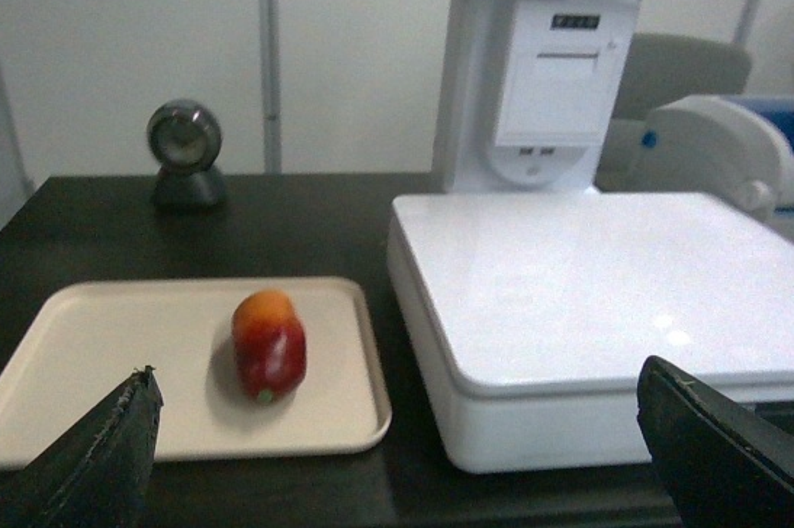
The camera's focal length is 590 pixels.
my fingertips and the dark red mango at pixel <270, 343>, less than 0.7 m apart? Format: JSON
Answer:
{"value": true}
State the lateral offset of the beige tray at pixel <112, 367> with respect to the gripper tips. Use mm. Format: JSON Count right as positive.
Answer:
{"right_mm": -202}
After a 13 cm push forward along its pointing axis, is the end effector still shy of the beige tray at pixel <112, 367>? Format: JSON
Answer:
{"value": true}
